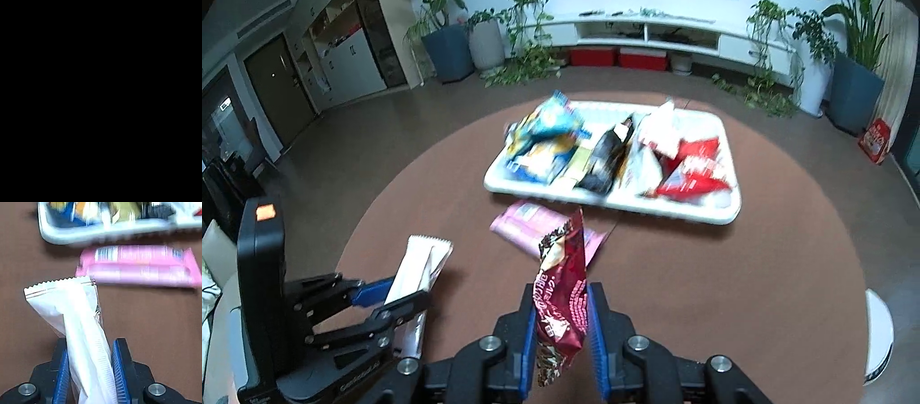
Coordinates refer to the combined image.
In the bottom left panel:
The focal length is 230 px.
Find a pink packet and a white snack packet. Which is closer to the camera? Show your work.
Pink packet: at (141, 267), depth ≈ 23.0 cm
White snack packet: at (83, 342), depth ≈ 11.9 cm
Comparison: 11.9 < 23.0
Closer to the camera: white snack packet
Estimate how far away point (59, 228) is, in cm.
26.4
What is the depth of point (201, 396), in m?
0.16
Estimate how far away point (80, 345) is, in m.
0.12
